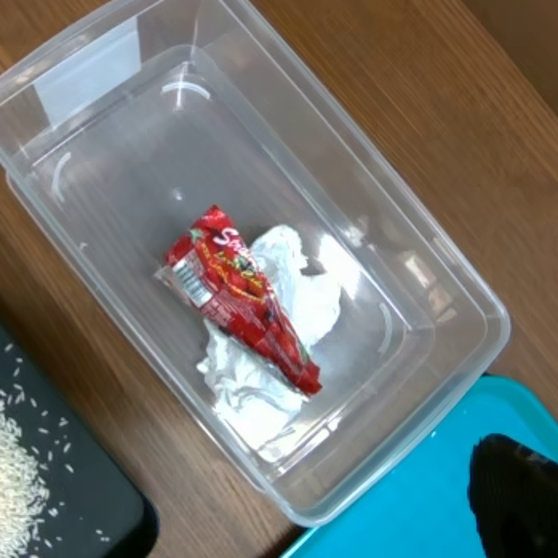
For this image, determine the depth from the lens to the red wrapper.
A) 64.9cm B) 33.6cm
B) 33.6cm
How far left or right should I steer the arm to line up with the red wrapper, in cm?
0.5cm to the left
